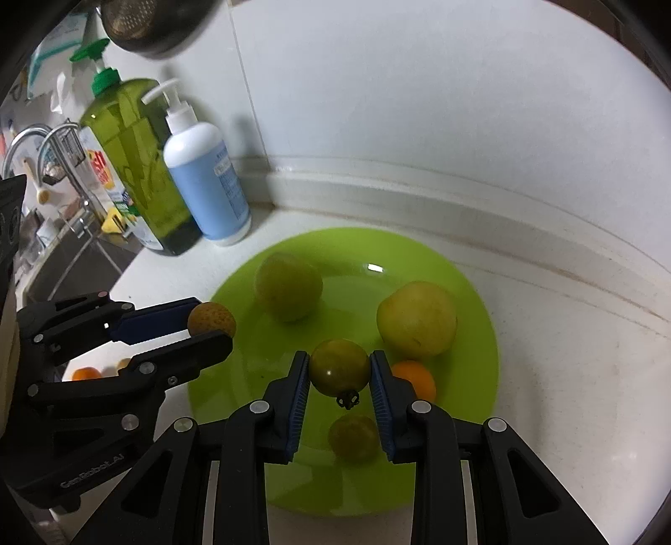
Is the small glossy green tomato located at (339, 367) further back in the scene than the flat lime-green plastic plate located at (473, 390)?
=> no
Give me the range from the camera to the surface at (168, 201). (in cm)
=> 22.5cm or so.
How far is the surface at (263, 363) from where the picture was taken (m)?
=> Around 0.178m.
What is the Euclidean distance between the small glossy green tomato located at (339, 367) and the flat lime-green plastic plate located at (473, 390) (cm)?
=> About 9.4cm apart.
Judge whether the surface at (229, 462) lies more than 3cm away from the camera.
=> yes
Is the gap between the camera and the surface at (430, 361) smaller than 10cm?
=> no
